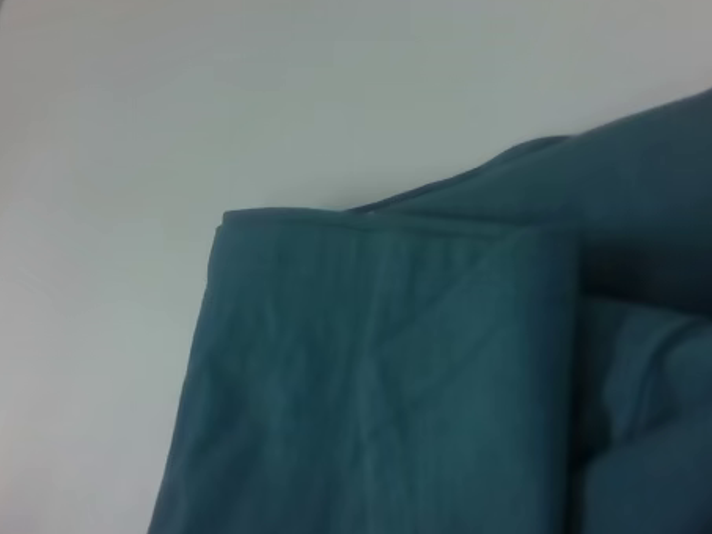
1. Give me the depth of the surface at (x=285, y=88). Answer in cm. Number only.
45.4
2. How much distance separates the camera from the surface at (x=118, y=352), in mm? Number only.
453
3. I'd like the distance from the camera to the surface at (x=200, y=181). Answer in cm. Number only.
47.0
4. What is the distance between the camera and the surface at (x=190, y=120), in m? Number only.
0.502
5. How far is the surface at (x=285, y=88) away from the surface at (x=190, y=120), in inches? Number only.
2.8
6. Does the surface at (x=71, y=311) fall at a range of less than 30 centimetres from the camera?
no
